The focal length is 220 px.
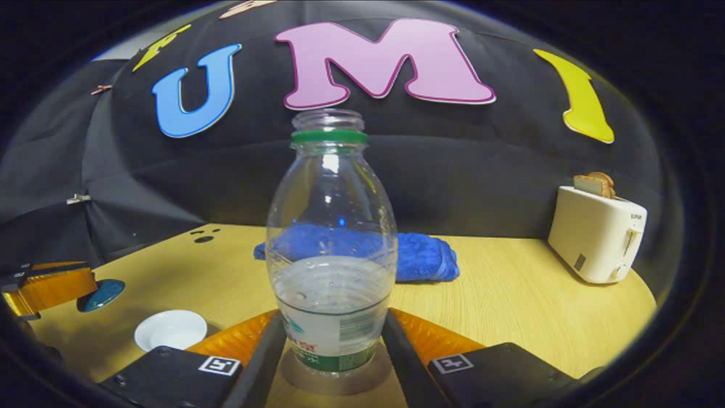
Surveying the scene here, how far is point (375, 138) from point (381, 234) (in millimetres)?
367

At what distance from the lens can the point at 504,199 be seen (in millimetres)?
423

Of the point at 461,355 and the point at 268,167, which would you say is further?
the point at 268,167

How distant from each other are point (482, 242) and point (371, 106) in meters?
0.388

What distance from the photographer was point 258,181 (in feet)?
1.722

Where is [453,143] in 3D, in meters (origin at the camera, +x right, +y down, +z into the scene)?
(0.184, -0.146, 0.396)

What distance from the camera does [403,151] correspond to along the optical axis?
0.429 meters

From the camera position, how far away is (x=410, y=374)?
0.065m

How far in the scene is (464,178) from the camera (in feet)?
1.404

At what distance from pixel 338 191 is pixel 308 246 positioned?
2.9cm

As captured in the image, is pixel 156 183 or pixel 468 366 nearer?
pixel 468 366

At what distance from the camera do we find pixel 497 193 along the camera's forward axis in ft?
1.380

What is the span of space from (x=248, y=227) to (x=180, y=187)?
10.16 inches

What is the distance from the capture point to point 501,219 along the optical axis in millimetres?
446

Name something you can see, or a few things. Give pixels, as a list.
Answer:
- round coaster (335, 384)
- white teacup (172, 329)
- water bottle (331, 253)
- wooden table (521, 304)
- blue cloth (422, 256)
- white toaster (597, 234)

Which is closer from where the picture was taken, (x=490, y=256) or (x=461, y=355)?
(x=461, y=355)

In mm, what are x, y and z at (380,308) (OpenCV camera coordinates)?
(11, 60, 102)

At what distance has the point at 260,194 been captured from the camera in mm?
544
